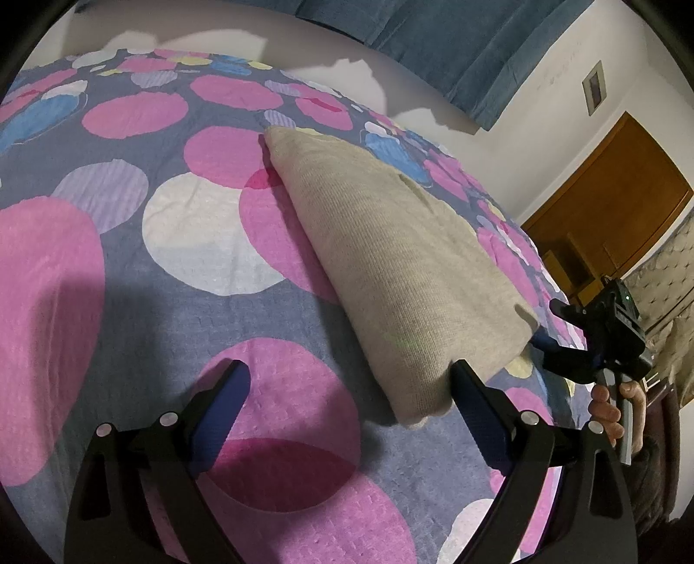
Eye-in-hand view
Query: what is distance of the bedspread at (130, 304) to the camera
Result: 0.093m
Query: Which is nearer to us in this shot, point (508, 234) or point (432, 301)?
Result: point (432, 301)
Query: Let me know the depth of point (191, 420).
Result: 0.065m
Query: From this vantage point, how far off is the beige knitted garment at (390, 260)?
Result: 0.138m
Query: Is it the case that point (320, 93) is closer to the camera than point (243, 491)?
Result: no
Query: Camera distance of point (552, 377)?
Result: 0.249m
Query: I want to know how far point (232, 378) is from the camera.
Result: 0.090m
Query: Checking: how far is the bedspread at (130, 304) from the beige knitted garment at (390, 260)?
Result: 0.134m
